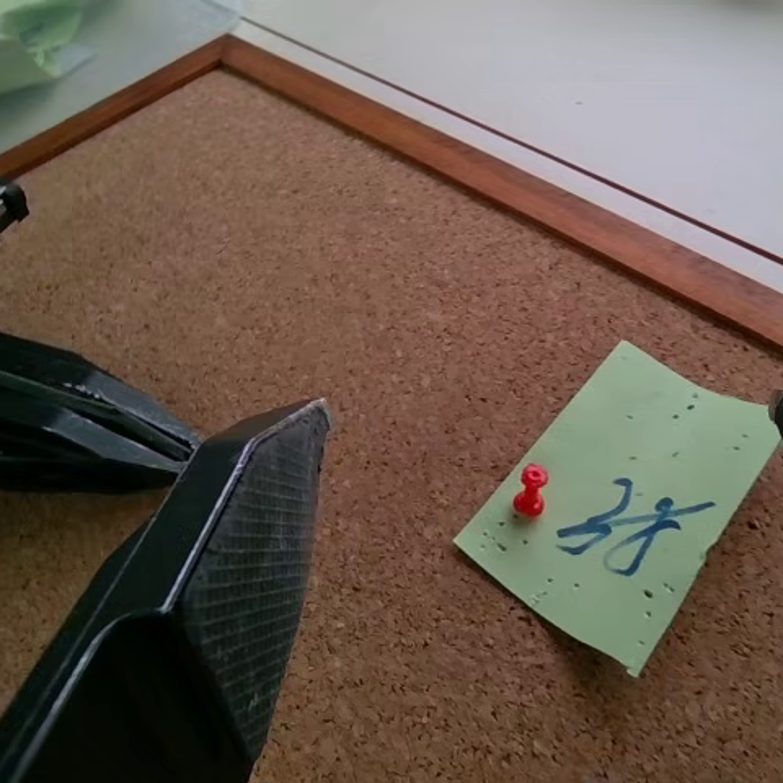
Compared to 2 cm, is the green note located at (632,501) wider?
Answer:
Yes.
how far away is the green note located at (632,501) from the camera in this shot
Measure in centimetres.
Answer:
15.3 cm from the camera.
